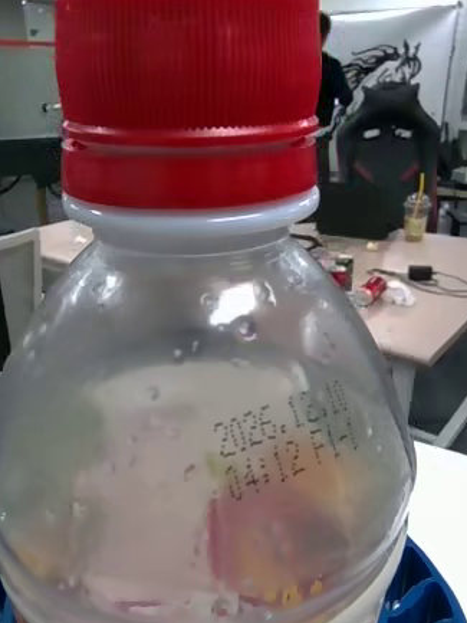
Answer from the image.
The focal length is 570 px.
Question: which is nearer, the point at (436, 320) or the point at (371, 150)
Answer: the point at (436, 320)

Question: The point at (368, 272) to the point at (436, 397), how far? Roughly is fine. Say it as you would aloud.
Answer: one hundred three centimetres

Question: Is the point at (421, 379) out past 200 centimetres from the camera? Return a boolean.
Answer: true

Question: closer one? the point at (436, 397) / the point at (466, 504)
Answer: the point at (466, 504)

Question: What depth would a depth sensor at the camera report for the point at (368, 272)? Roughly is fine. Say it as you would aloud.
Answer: one hundred eighty-two centimetres

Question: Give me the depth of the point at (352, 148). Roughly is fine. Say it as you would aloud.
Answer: two hundred ninety-four centimetres

